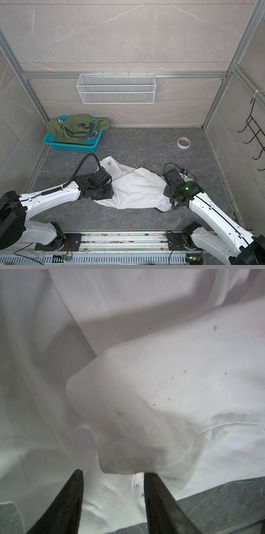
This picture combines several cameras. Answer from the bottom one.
<question>Calculate the gripper-frame translation, excluding approach, that aligns the gripper with the white cloth at (200, 372).</question>
<answer>Right 6.0cm / up 5.6cm</answer>
<question>how far forward must the claw go to be level with the white cloth at (200, 372)</question>
<answer>3.5cm</answer>
